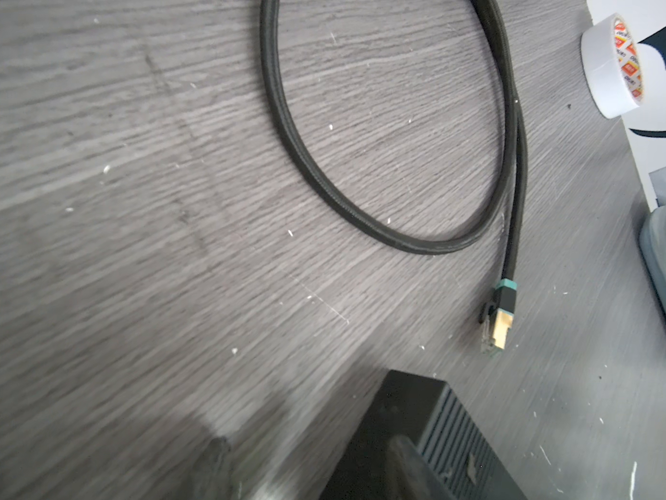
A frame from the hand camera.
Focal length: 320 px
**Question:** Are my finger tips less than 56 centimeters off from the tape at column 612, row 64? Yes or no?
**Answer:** yes

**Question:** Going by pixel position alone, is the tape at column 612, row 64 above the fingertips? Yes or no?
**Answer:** yes

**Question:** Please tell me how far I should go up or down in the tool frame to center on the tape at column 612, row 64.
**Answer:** 11.8 centimeters up

